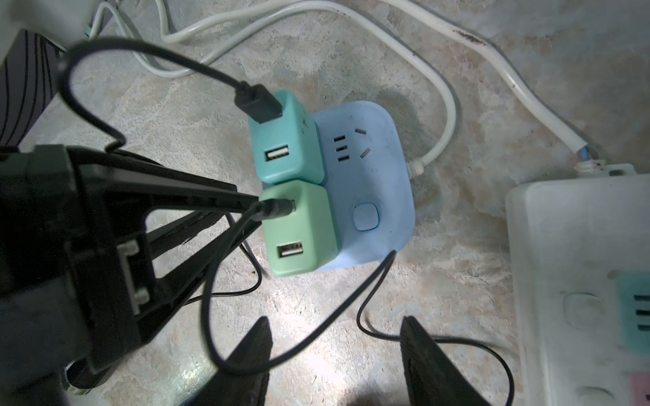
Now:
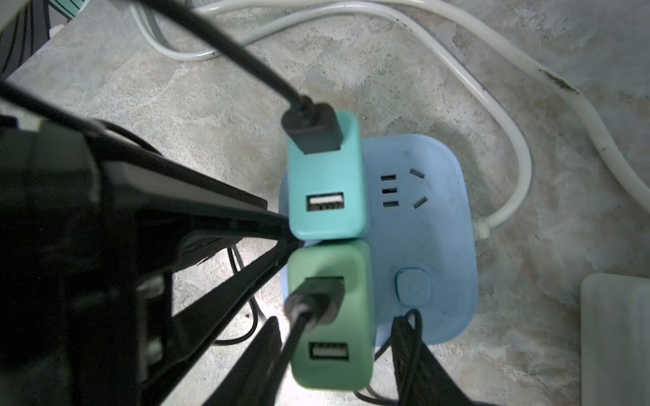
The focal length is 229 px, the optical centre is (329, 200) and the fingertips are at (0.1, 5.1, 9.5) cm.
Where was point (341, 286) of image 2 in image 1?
[290, 203]
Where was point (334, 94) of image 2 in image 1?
[298, 82]
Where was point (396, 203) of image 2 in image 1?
[348, 157]
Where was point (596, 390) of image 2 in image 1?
[517, 274]
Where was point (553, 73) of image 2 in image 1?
[464, 31]
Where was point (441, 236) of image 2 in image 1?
[383, 175]
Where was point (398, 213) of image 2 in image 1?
[350, 164]
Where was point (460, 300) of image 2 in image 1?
[402, 221]
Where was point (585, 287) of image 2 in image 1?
[506, 198]
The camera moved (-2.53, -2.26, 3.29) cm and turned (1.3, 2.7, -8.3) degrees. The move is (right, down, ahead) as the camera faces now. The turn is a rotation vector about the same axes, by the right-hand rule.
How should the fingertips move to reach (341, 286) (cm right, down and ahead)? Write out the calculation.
In image 1: (290, 203)
Lens distortion: small
Without the rotation = (290, 203) rotated by (-1.3, -2.7, 8.3) degrees = (278, 202)
Parallax in y = 202 - 286 = -84 px
Pixels from centre = 202 - 200 = 2 px
Depth = (focal length * move down - pixels from centre * move ahead) / parallax = (229 * (-2.26) - 2 * 3.29) / (-84) = (-517.54 - 6.58) / (-84) = -524.12 / (-84) = 6.2 cm
Right of the camera = (x - centre x) * depth / focal length = (341 - 329) * 6.2 / 229 = 0.3 cm
Down from the camera = (y - centre y) * depth / focal length = (286 - 200) * 6.2 / 229 = 2.3 cm
Offset = (right, down, depth) - fingertips = (0.3, 2.3, 6.2) - (0.1, 5.1, 9.5) = (0.2, -2.8, -3.3) cm
Is that point where the fingertips would close? no
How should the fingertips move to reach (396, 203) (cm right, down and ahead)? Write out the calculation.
In image 1: (348, 157)
Lens distortion: small
Without the rotation = (348, 157) rotated by (-1.3, -2.7, 8.3) degrees = (343, 165)
Parallax in x = 343 - 396 = -53 px
Pixels from centre = 343 - 329 = 14 px
Depth = (focal length * move right - pixels from centre * move ahead) / parallax = (229 * (-2.53) - 14 * 3.29) / (-53) = (-579.37 - 46.06) / (-53) = -625.43 / (-53) = 11.8 cm
Right of the camera = (x - centre x) * depth / focal length = (396 - 329) * 11.8 / 229 = 3.5 cm
Down from the camera = (y - centre y) * depth / focal length = (203 - 200) * 11.8 / 229 = 0.2 cm
Offset = (right, down, depth) - fingertips = (3.5, 0.2, 11.8) - (0.1, 5.1, 9.5) = (3.4, -4.9, 2.3) cm
Is that point where the fingertips would close? no
